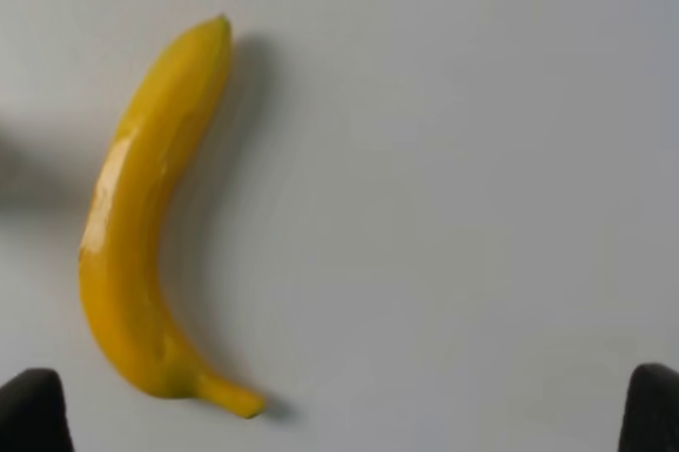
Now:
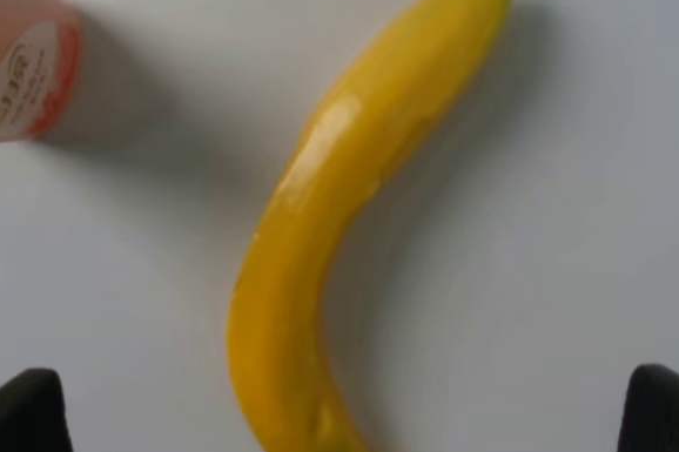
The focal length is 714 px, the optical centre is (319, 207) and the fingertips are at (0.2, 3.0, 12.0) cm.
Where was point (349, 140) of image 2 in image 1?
[138, 140]
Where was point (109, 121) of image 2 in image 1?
out of view
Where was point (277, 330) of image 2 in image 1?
[114, 279]
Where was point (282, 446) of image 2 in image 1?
[138, 372]
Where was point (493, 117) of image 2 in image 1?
[250, 118]
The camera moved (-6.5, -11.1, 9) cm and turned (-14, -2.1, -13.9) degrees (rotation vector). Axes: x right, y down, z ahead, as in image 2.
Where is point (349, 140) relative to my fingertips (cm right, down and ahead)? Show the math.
Match in image 1: (138, 140)
Lens distortion: small
Corrected for the turn = (138, 140) rotated by (14, 2.1, 13.9) degrees = (199, -83)
Shift in y = -83 - 140 = -223 px
Pixels from centre = -83 - 207 = -290 px
Depth = (focal length * move down - pixels from centre * move ahead) / shift = (714 * (-11.1) - (-290) * 9) / (-223) = (-7925.4 - (-2610)) / (-223) = -5315.4 / (-223) = 23.8 cm
Right of the camera = (x - centre x) * depth / focal length = (349 - 319) * 23.8 / 714 = 1.0 cm
Down from the camera = (y - centre y) * depth / focal length = (140 - 207) * 23.8 / 714 = -2.2 cm
Offset = (right, down, depth) - fingertips = (1.0, -2.2, 23.8) - (0.2, 3.0, 12.0) = (0.8, -5.2, 11.8) cm
Would closing now pinch that exact spot? no
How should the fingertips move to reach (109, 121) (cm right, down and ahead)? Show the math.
Match in image 1: out of view, so can't triangulate
Depth ≈ 27.3 cm
Right of the camera = (x - centre x) * depth / focal length = (109 - 319) * 27.3 / 714 = -8.0 cm
Down from the camera = (y - centre y) * depth / focal length = (121 - 207) * 27.3 / 714 = -3.3 cm
Offset = (right, down, depth) - fingertips = (-8.0, -3.3, 27.3) - (0.2, 3.0, 12.0) = (-8.2, -6.3, 15.3) cm
Would closing now pinch that exact spot? no
